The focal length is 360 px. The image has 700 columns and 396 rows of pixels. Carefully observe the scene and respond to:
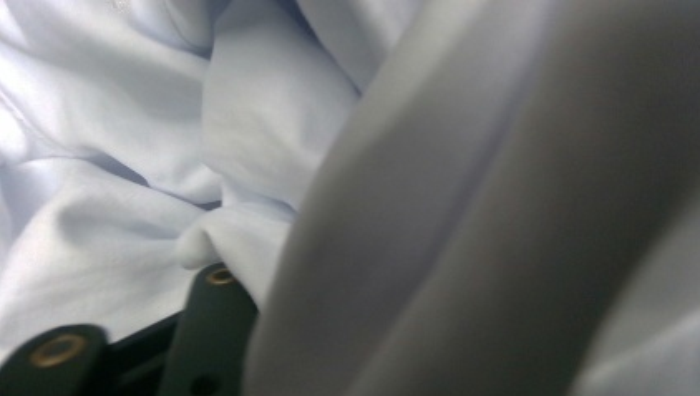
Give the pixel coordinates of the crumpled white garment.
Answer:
(105, 249)

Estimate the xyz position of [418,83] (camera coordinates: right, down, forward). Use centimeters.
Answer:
(1.6, -2.6, 8.3)

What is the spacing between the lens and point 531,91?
86mm

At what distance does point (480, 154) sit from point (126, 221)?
10.7cm

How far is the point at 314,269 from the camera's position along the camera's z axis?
2.91 inches

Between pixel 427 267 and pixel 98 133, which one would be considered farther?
pixel 98 133

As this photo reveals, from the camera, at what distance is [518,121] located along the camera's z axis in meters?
0.086

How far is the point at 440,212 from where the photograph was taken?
0.270 ft

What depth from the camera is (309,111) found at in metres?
0.094

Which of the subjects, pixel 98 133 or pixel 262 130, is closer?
pixel 262 130

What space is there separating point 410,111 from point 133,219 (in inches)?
3.67

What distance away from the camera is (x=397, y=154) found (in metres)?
0.082

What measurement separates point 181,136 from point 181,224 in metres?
0.029

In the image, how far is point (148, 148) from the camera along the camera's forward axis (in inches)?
4.65

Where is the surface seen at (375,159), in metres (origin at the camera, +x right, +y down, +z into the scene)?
(0.006, -0.009, 0.081)

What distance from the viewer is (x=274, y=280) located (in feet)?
0.238
